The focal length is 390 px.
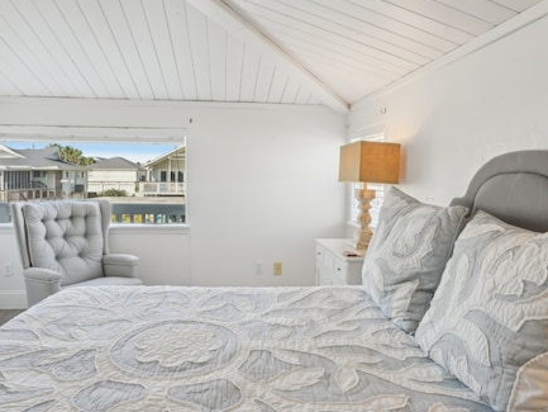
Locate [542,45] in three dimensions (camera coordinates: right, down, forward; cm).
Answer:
(108, -65, 158)

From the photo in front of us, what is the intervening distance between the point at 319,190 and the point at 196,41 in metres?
1.92

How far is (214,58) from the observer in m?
3.04

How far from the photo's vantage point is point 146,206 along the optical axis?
13.2ft

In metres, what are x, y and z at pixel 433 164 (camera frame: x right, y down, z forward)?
(0.96, -0.26, 2.40)

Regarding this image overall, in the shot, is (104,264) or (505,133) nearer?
(505,133)

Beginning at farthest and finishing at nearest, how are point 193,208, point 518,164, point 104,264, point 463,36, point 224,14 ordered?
1. point 193,208
2. point 104,264
3. point 224,14
4. point 463,36
5. point 518,164

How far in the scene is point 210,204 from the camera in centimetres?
394

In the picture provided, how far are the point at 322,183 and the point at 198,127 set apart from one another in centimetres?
137

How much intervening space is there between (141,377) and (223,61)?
8.33ft

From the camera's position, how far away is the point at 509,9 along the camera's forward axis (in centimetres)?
164

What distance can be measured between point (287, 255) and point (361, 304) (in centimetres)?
228

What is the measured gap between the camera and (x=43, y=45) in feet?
9.14

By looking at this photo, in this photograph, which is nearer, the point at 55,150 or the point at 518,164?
the point at 518,164

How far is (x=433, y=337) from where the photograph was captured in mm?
1241

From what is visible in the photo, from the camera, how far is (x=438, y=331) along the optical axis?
1.23m

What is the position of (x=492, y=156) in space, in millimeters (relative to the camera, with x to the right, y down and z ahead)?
(1039, -239, 1897)

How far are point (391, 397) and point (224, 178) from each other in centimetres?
308

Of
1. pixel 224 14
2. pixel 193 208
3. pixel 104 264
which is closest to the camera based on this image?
pixel 224 14

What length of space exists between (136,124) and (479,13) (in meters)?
3.09

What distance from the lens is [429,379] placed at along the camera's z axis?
1.15 m

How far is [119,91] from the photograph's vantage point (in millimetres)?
3575

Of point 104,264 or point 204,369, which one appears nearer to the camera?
point 204,369
